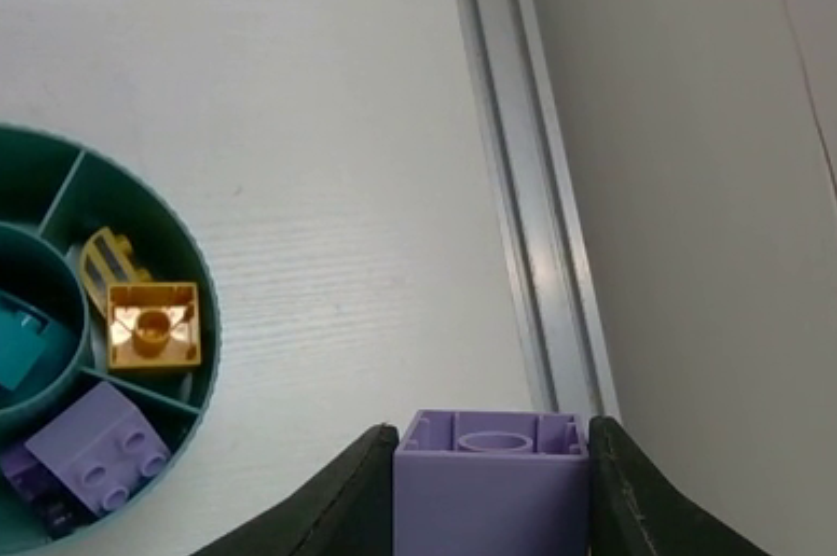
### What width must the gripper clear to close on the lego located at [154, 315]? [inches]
approx. 1.2 inches

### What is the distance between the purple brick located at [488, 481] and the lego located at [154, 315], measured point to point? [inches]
approx. 9.0 inches

